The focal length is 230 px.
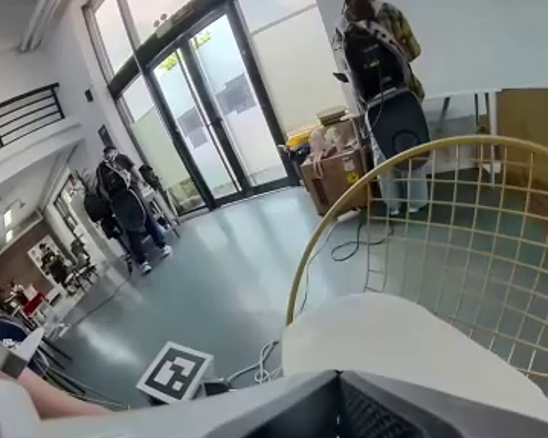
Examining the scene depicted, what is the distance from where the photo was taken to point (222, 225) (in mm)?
2992

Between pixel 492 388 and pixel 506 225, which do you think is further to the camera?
pixel 506 225

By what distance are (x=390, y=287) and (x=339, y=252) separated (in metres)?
0.471

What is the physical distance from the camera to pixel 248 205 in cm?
328.7

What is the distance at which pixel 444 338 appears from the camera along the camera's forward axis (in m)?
0.264

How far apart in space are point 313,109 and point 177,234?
2518mm

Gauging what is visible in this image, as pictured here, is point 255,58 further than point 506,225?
Yes

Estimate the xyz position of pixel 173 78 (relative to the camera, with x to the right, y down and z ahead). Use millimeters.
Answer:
(-1475, -1978, 3148)

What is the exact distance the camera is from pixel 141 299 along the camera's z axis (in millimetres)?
2184

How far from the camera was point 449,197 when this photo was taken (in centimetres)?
151.4

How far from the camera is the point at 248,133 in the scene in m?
3.111

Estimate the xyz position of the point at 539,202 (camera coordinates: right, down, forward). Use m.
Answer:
(2.006, -0.254, 1.073)

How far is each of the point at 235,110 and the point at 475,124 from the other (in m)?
2.703

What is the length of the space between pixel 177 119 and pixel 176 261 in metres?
2.118

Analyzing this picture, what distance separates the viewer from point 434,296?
0.846m

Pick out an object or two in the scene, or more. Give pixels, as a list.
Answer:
- cushion [411, 342]

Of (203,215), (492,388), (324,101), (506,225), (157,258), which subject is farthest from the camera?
(203,215)

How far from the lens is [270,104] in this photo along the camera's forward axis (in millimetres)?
2772
